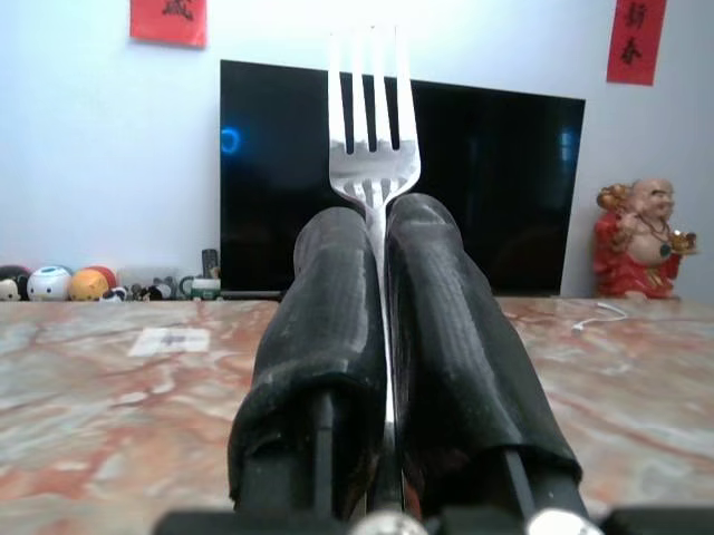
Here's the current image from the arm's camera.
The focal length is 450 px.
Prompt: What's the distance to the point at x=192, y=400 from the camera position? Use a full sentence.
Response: The point at x=192, y=400 is at a depth of 43.9 centimetres.

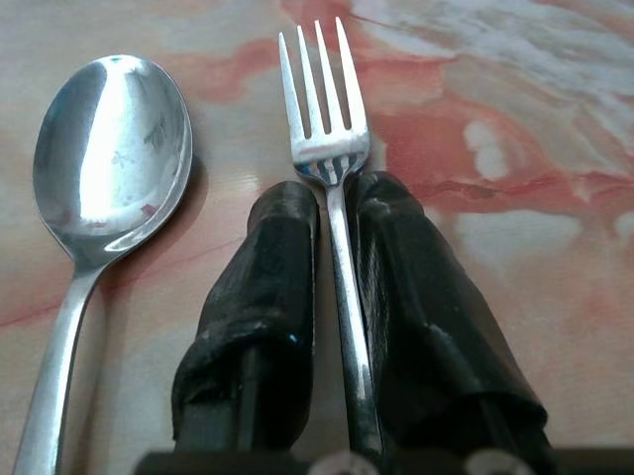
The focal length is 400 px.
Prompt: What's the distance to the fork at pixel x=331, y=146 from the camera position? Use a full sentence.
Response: The fork at pixel x=331, y=146 is at a depth of 12.7 centimetres.

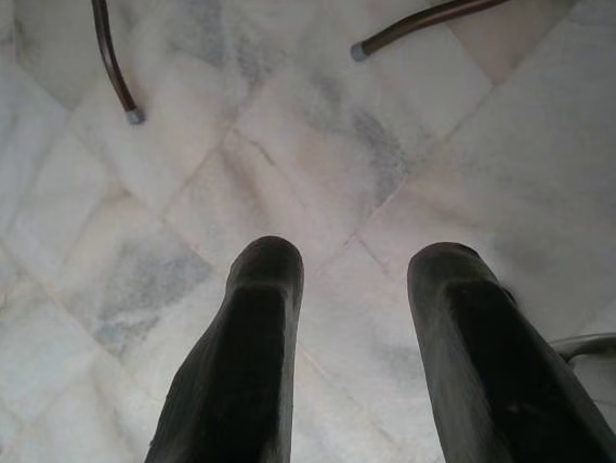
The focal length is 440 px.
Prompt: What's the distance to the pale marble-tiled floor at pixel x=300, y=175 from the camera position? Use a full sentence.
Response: The pale marble-tiled floor at pixel x=300, y=175 is at a depth of 64.5 centimetres.

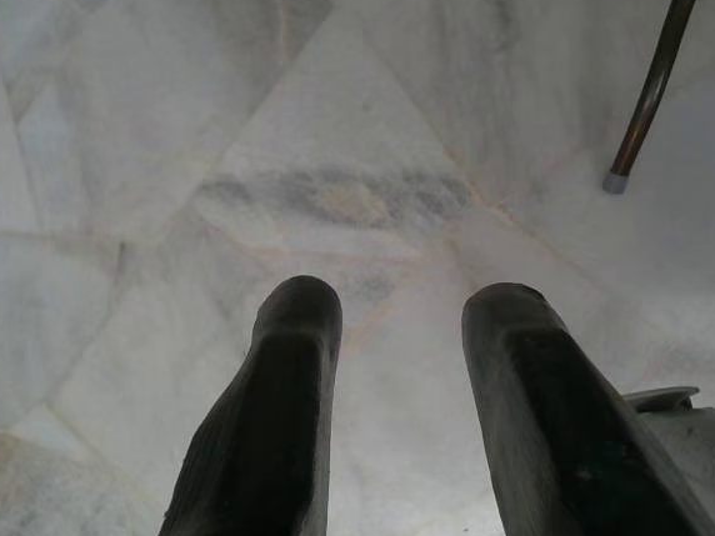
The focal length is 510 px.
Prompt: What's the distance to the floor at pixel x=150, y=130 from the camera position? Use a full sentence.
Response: The floor at pixel x=150, y=130 is at a depth of 69.7 centimetres.

